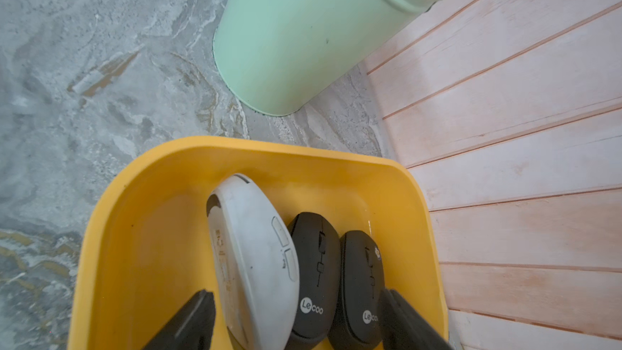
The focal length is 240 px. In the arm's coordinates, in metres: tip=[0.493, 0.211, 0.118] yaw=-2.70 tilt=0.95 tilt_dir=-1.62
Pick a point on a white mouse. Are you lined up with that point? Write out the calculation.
White mouse: at (251, 270)
Going straight down, the gripper lands at: (261, 291)
Offset right in the image ≈ -0.006 m
Offset up in the image ≈ 0.009 m
Image right, in the arm's axes = (cos(yaw), sin(yaw)) = (cos(-2.70), sin(-2.70)) = (-0.904, -0.427)
Image up, in the arm's axes = (-sin(yaw), cos(yaw)) = (0.427, -0.904)
Move = offset right × image right + offset up × image up = -0.006 × (-0.904, -0.427) + 0.009 × (0.427, -0.904) = (0.009, -0.006) m
Goal = tip + move = (0.493, 0.211) + (0.009, -0.006) = (0.502, 0.205) m
Distance to move = √(0.009² + (-0.006)²) = 0.011 m
Lined up (within 0.02 m)? 0.011 < 0.02, so yes
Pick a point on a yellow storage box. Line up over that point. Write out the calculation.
Yellow storage box: at (118, 236)
Going straight down, the gripper lands at: (261, 291)
Offset right in the image ≈ -0.066 m
Offset up in the image ≈ 0.024 m
Image right, in the arm's axes = (cos(yaw), sin(yaw)) = (cos(-2.70), sin(-2.70)) = (-0.904, -0.427)
Image up, in the arm's axes = (-sin(yaw), cos(yaw)) = (0.427, -0.904)
Move = offset right × image right + offset up × image up = -0.066 × (-0.904, -0.427) + 0.024 × (0.427, -0.904) = (0.070, 0.006) m
Goal = tip + move = (0.493, 0.211) + (0.070, 0.006) = (0.563, 0.217) m
Distance to move = √(0.070² + 0.006²) = 0.070 m
Lined up already (within 0.02 m)? 0.070 ≥ 0.02, so no
